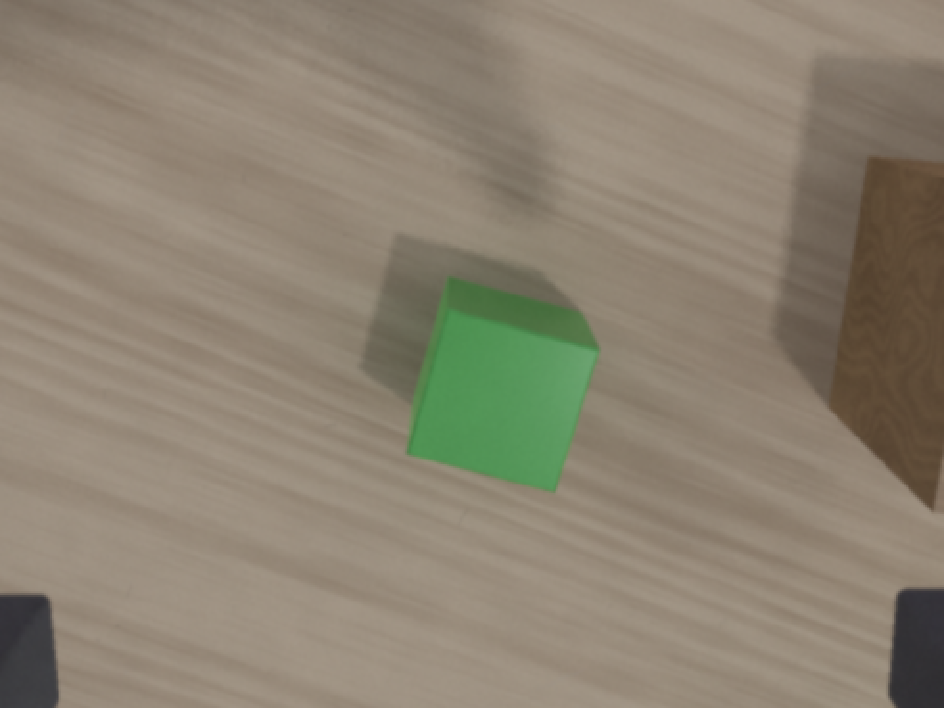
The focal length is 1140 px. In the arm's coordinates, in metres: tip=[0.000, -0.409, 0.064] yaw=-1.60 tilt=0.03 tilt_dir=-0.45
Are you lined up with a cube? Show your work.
Cube: pixel (501, 384)
Where the gripper would land: (465, 406)
Error right in the picture ≈ 0.007 m
Error up in the picture ≈ 0.004 m
Picture right, in the arm's axes = (cos(yaw), sin(yaw)) = (cos(-1.60), sin(-1.60)) = (-0.029, -1.000)
Picture up, in the arm's axes = (-sin(yaw), cos(yaw)) = (1.000, -0.029)
Move = error right × picture right + error up × picture up = 0.007 × (-0.029, -1.000) + 0.004 × (1.000, -0.029) = (0.004, -0.007) m
Goal = tip + move = (0.000, -0.409) + (0.004, -0.007) = (0.004, -0.416) m
Length of the move = √(0.004² + (-0.007)²) = 0.008 m
Lined up (within 0.02 m)? 0.008 < 0.02, so yes
